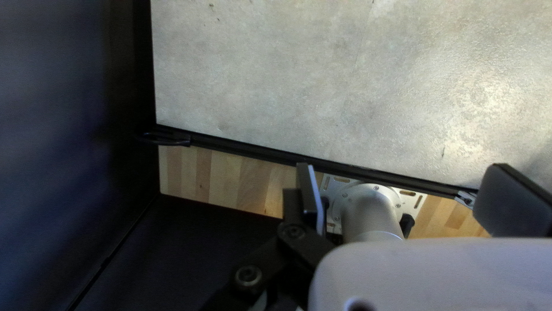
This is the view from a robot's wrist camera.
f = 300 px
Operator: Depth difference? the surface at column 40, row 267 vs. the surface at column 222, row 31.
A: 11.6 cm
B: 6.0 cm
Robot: A
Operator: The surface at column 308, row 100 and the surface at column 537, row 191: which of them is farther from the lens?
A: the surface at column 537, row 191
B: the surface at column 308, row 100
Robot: B
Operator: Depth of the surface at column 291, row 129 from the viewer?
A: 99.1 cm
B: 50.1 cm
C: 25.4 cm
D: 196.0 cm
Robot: B
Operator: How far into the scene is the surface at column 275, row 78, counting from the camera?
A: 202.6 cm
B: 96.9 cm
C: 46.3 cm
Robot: C
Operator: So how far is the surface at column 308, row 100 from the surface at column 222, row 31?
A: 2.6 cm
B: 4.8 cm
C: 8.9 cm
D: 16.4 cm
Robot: D
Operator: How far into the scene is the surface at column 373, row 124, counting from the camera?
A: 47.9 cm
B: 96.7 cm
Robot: A
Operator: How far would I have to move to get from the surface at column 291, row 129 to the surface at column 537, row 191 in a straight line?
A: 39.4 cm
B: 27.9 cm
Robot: A
